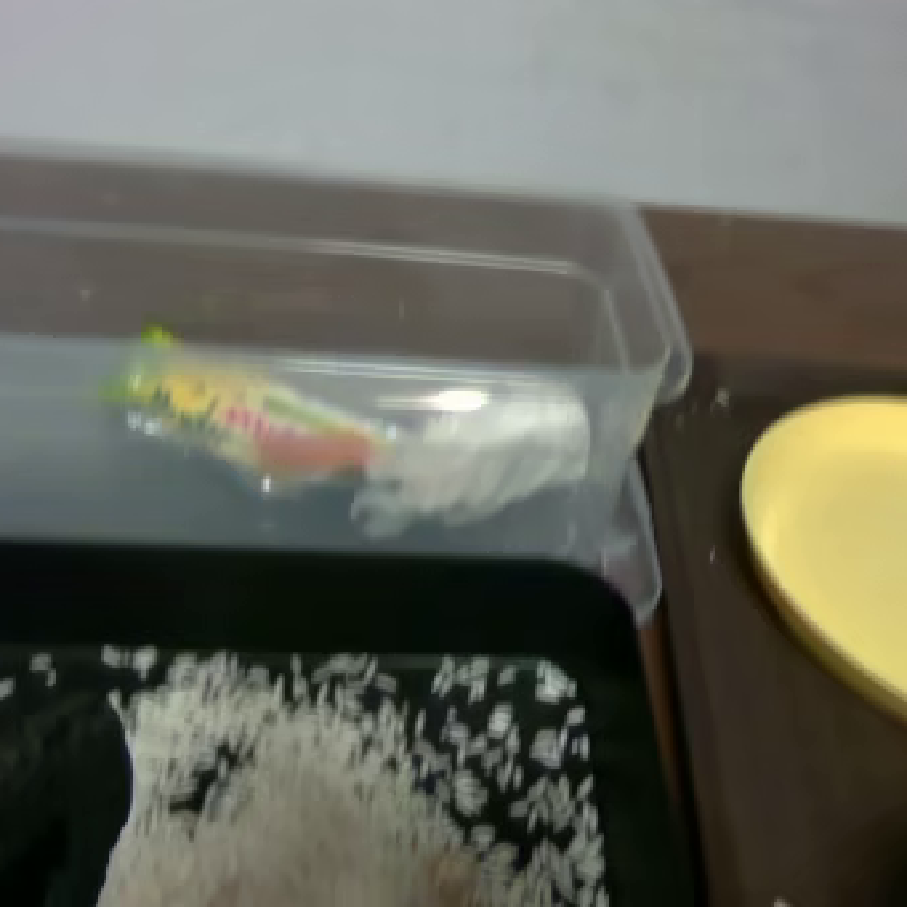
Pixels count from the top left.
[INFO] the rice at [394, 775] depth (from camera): 25.0 cm
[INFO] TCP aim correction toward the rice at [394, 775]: Left 3.9 cm and down 12.8 cm
